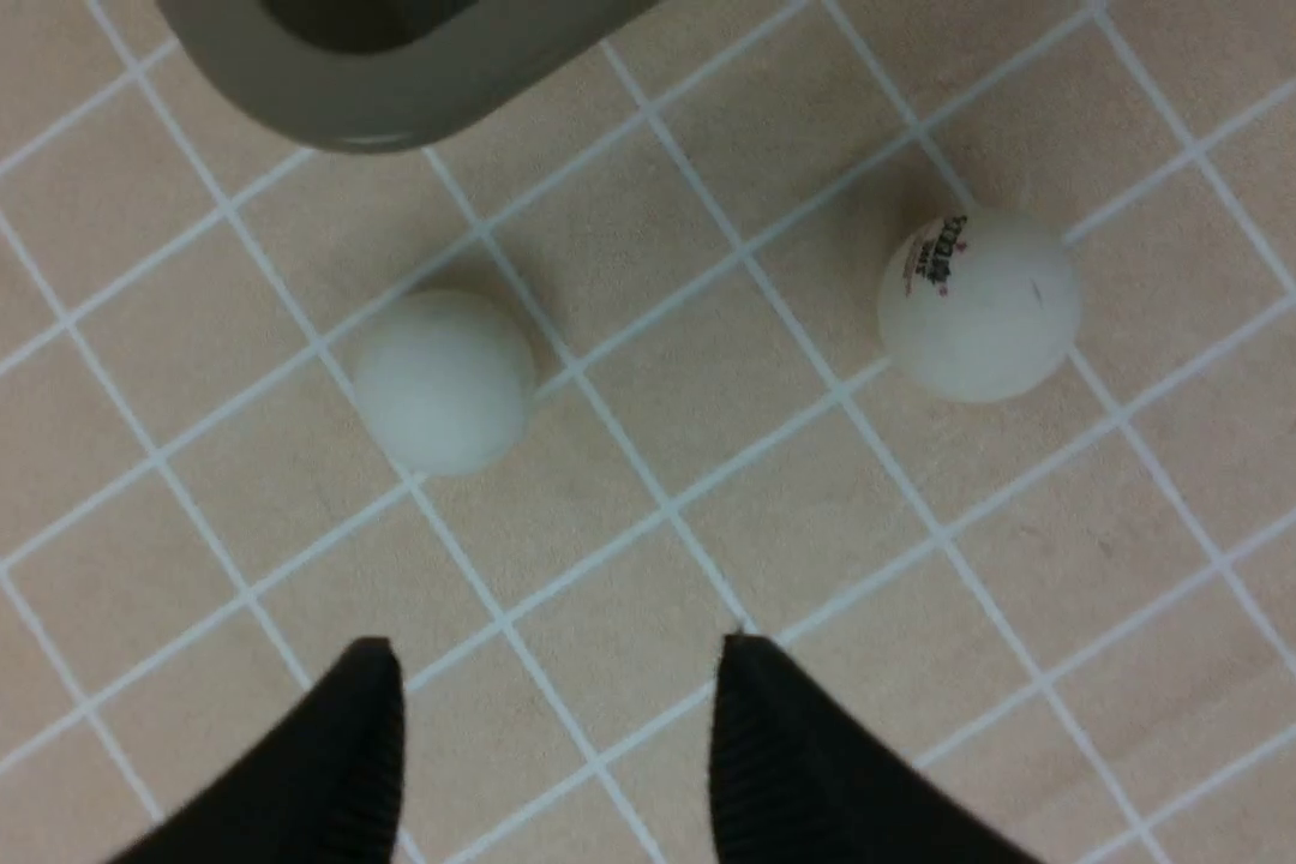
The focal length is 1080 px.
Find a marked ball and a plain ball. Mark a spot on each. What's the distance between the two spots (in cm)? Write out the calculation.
Marked ball: pixel (978, 306), depth ≈ 21.1 cm
Plain ball: pixel (443, 381), depth ≈ 22.0 cm
Difference in the image plane ≈ 10.5 cm
Depth difference = 22.0 - 21.1 = 0.9 cm
Total distance = √(difference in the image plane² + depth difference²) = √(10.5² + 0.9²) = 10.5 cm
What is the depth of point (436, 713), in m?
0.254
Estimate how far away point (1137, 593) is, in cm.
24.6
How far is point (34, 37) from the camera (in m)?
0.260
